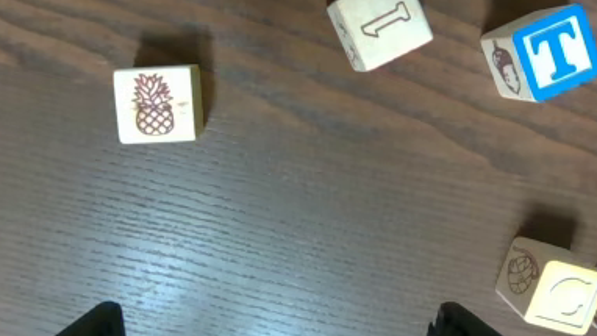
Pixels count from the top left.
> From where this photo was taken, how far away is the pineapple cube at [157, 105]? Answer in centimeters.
Somewhere near 19.6 cm.
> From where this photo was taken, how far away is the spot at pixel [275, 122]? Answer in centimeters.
Somewhere near 23.1 cm.
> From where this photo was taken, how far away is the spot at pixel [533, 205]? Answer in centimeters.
Somewhere near 24.9 cm.
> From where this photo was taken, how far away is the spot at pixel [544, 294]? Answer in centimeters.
Somewhere near 22.5 cm.
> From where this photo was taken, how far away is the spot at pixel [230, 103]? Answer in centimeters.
Somewhere near 22.8 cm.
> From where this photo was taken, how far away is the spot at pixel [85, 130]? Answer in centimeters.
Somewhere near 22.5 cm.
